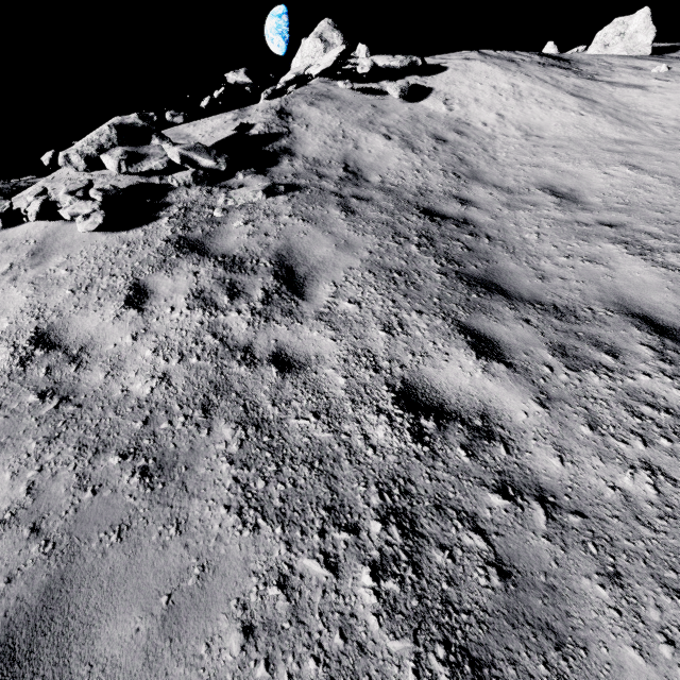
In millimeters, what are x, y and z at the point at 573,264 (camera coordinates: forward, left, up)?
(4734, -3247, 1058)

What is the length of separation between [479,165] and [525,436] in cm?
722

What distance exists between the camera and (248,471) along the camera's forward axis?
8.48 feet

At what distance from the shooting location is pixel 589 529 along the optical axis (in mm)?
2203

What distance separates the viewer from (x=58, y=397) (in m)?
3.24

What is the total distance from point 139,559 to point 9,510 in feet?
3.66

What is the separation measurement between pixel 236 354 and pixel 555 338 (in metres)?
3.37

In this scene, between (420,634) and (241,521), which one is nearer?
(420,634)

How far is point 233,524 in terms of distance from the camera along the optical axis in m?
2.28

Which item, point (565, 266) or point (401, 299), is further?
point (565, 266)

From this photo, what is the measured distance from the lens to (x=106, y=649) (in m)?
1.78

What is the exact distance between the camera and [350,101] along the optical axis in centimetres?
1055

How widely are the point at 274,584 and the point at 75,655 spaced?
1035 mm

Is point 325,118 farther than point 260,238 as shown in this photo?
Yes

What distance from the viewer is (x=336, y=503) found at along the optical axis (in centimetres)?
238

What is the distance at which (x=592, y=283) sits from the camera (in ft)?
14.3

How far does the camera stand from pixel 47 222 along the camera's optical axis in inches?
236

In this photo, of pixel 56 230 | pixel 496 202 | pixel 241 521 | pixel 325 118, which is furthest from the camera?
pixel 325 118

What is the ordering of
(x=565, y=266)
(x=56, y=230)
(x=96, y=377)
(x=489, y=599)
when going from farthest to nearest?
(x=56, y=230), (x=565, y=266), (x=96, y=377), (x=489, y=599)

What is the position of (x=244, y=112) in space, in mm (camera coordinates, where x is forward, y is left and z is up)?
(10289, 2878, 6897)

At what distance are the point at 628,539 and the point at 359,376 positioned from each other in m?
2.16

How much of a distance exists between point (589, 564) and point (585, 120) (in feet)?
39.3

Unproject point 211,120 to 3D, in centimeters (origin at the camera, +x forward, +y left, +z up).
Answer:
(1070, 403, 691)
